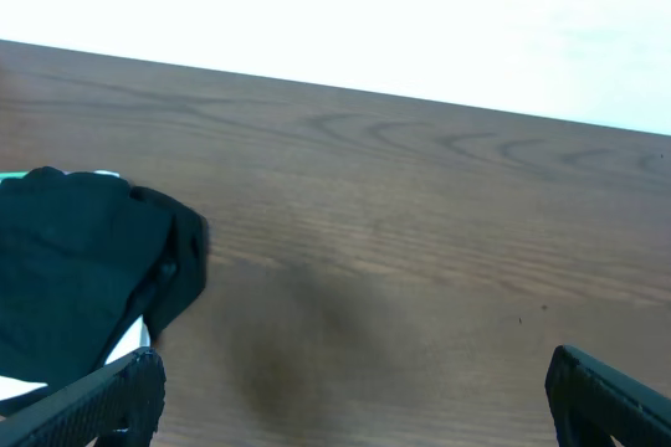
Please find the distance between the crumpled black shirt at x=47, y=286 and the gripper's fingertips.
~284 millimeters
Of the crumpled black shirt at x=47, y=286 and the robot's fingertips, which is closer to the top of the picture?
the crumpled black shirt at x=47, y=286
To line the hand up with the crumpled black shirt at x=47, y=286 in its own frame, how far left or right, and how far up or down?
left: 213 millimeters, down: 92 millimeters
